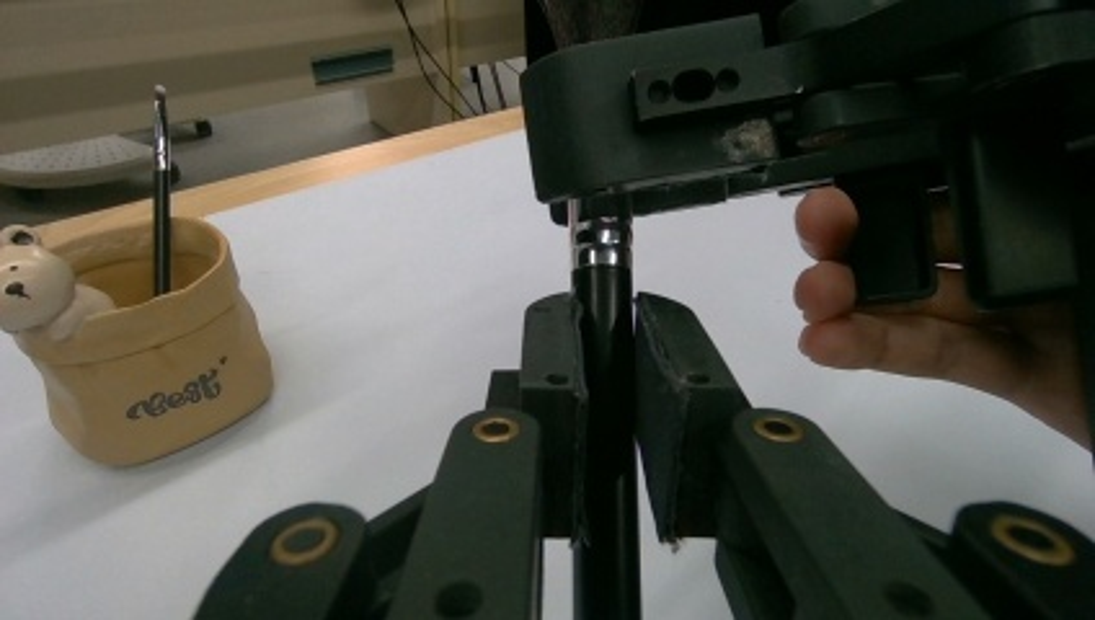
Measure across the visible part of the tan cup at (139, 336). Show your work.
Physical size ≈ 9.7 cm
Endpoints: (99, 233), (182, 447)
Size in pixels = √((182 − 99)² + (447 − 233)²) = 230 px
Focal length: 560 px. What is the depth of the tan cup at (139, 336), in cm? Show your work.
Distance = focal length × physical size / size in pixels = 560 × 9.7 / 230 = 23.6 cm
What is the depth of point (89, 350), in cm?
19.7
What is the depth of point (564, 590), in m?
0.204
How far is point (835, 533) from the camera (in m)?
0.052
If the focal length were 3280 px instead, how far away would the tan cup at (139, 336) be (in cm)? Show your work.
Distance = focal length × physical size / size in pixels = 3280 × 9.7 / 230 = 138.3 cm
